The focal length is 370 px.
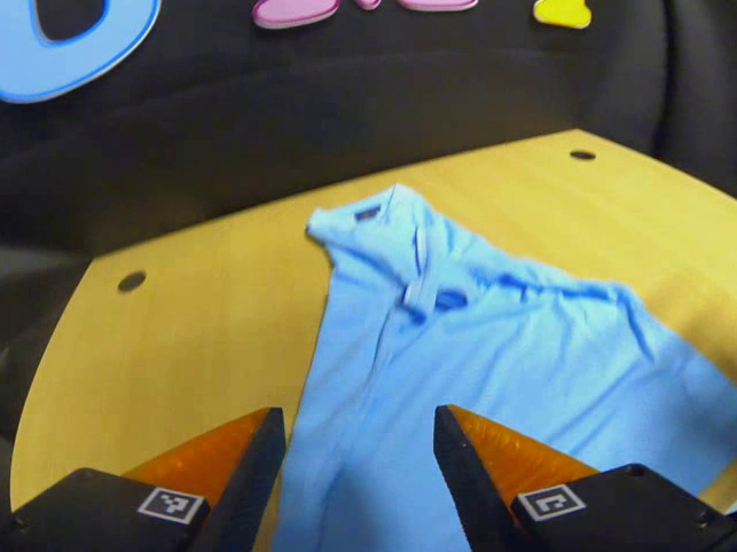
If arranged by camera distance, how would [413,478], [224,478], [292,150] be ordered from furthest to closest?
[292,150] > [413,478] > [224,478]

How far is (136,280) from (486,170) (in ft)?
2.035

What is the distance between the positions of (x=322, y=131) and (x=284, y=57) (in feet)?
0.488

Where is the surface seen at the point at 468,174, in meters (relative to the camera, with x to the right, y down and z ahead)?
(0.173, -0.195, 0.590)

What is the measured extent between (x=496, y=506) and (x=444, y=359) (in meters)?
0.225

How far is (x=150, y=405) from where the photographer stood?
0.300 meters

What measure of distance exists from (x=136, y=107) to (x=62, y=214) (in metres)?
0.261

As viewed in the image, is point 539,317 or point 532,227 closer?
point 539,317

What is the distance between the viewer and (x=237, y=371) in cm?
33.0

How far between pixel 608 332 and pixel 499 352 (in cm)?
10.5

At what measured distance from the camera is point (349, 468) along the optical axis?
0.754 ft

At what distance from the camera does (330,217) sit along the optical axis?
1.764 feet

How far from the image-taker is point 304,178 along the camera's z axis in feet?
1.924

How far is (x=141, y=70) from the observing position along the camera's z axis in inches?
13.53

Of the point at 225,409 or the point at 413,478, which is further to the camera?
the point at 225,409

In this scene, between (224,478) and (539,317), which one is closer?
(224,478)

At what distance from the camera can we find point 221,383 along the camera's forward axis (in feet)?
1.048

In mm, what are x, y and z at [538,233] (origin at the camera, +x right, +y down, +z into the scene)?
(216, -58, 428)

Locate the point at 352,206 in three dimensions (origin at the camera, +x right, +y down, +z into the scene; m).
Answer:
(-0.025, -0.121, 0.556)

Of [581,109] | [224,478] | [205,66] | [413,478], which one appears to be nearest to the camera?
[224,478]

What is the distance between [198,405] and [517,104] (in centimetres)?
74.2

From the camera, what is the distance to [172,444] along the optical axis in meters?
0.262

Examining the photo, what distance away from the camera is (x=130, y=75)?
0.341 metres
